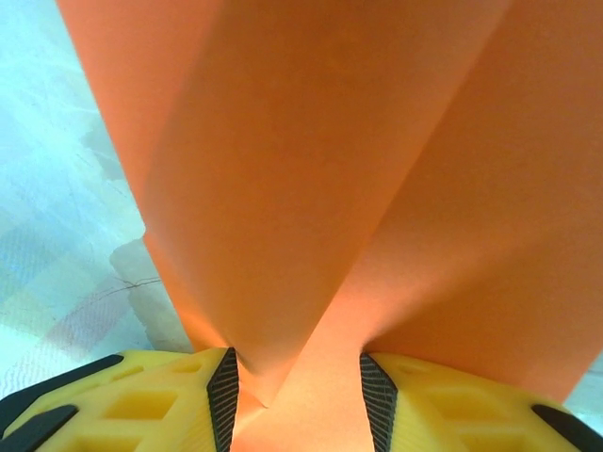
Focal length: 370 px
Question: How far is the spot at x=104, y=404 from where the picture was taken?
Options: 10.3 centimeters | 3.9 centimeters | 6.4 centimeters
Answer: 6.4 centimeters

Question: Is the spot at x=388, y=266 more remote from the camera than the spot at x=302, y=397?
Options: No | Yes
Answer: No

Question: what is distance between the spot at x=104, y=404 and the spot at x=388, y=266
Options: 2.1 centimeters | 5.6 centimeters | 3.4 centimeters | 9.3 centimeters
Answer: 5.6 centimeters

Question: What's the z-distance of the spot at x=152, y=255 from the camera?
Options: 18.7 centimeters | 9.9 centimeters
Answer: 9.9 centimeters

